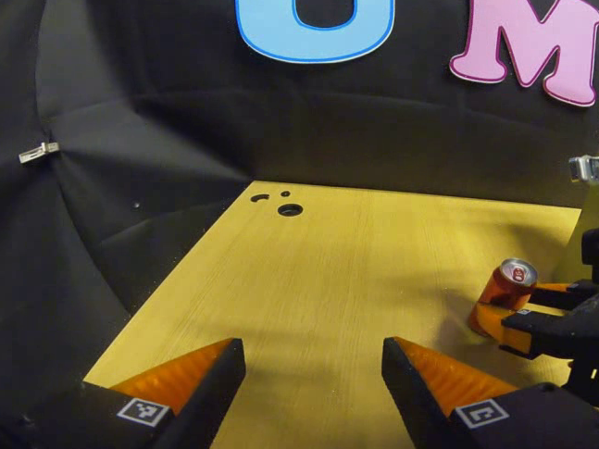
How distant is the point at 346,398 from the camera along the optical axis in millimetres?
261

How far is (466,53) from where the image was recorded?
1.293 ft

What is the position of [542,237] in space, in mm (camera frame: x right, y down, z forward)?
(540, 41, 495)

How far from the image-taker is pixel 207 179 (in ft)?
2.289

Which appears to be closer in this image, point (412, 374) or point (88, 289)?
point (412, 374)

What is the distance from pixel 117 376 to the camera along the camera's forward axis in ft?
0.851

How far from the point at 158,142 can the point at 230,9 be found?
14.90 inches

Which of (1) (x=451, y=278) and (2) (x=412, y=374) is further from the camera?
(1) (x=451, y=278)

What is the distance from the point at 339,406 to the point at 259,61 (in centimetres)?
63.1

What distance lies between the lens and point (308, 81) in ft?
1.659

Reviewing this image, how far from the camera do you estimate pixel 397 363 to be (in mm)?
128

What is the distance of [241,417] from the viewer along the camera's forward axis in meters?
0.240

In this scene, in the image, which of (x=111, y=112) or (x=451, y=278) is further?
(x=111, y=112)

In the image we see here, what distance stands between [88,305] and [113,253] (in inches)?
6.96

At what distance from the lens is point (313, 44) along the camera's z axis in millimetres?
448

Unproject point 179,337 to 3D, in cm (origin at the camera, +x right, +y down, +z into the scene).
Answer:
(-15.4, 16.5, 33.2)

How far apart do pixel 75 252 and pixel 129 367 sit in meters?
0.467

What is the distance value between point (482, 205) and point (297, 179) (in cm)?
47.0

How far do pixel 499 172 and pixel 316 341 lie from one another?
1.859 feet

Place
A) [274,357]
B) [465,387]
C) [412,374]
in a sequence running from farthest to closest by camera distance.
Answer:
[274,357] > [412,374] > [465,387]

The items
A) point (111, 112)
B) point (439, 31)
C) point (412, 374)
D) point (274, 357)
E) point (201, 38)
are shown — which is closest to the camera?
point (412, 374)

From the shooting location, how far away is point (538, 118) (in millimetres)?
428

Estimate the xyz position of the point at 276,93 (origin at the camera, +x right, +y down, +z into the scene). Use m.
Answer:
(-0.048, -0.293, 0.535)
